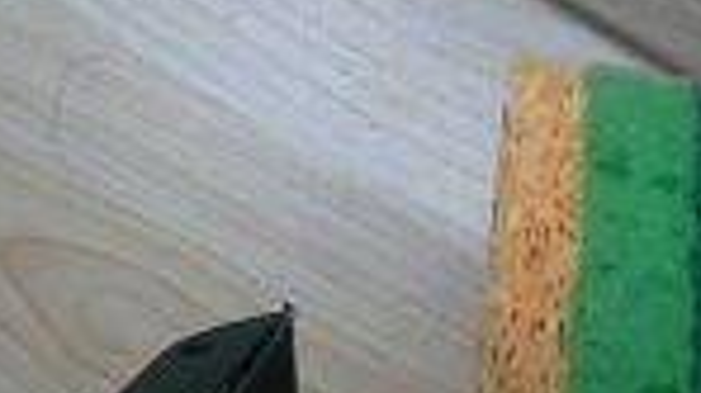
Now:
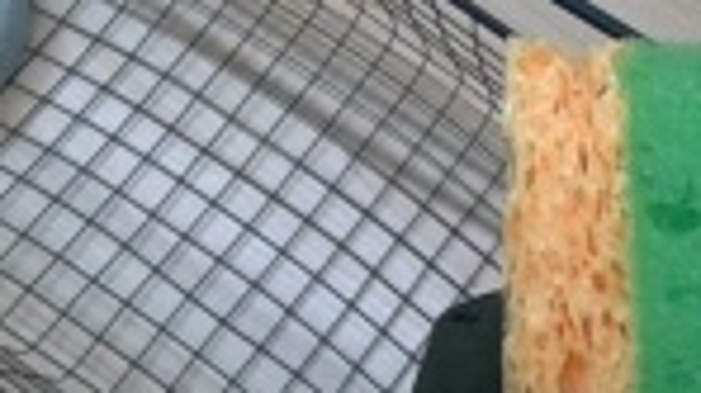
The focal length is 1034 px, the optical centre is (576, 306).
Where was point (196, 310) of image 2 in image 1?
out of view
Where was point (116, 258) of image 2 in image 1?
out of view
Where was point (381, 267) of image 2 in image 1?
out of view
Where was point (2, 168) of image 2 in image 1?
out of view
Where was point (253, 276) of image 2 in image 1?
out of view
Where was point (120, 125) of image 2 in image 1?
out of view
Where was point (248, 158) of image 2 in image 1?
out of view
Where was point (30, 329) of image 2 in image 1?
out of view
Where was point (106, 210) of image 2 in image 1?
out of view
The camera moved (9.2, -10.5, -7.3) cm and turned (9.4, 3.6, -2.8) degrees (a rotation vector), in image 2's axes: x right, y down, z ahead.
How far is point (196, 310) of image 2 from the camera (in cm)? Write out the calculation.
In image 1: out of view, so can't triangulate
Depth by eye ≈ 30.4 cm
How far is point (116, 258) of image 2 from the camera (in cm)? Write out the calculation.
In image 1: out of view, so can't triangulate
Depth by eye ≈ 30.6 cm
